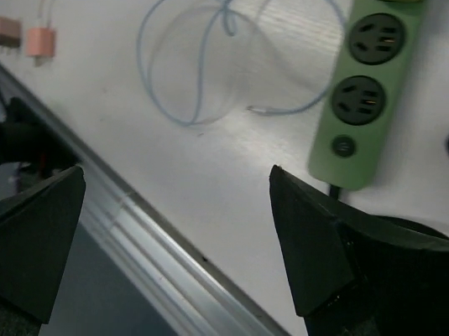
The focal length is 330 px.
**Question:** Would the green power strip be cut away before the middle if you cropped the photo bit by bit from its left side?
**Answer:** no

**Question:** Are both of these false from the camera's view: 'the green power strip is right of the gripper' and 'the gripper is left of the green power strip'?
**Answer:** no

